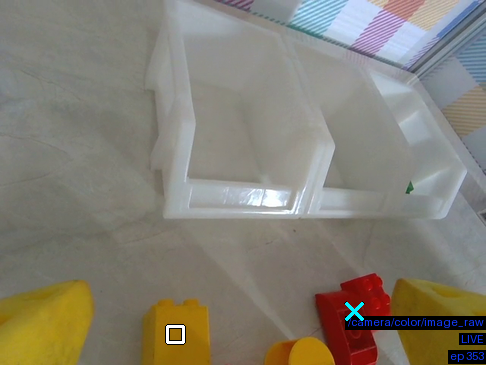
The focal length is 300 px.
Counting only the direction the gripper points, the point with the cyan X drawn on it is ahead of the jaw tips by 4 inches.
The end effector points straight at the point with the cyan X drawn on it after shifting 4 inches to the right and 5 inches down.
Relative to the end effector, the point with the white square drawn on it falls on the left.
